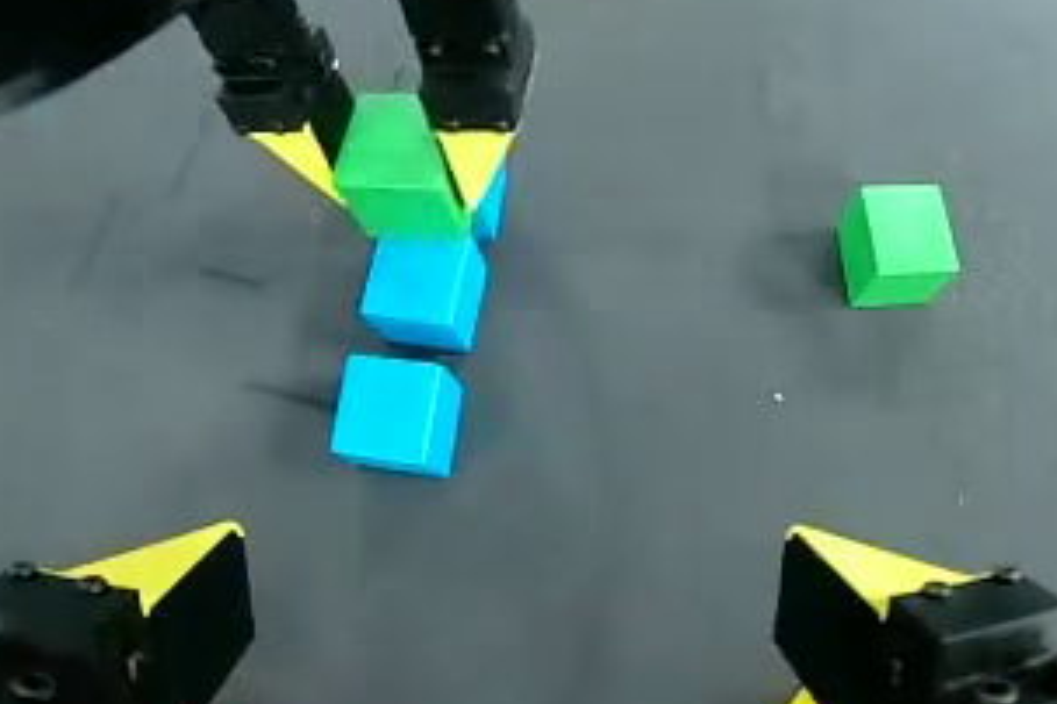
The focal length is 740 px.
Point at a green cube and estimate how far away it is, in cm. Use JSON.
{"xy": [395, 182], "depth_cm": 18.1}
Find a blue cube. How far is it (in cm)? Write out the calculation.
Pixel: (395, 409)
Endpoints: (389, 467), (406, 360)
Apparent size = √((406 − 389)² + (467 − 360)²) = 108 px
Actual size ≈ 3.2 cm
Depth = focal length × actual size / apparent size = 740 × 3.2 / 108 = 21.9 cm
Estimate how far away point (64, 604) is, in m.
0.068
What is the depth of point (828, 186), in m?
0.246
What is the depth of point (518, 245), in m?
0.254
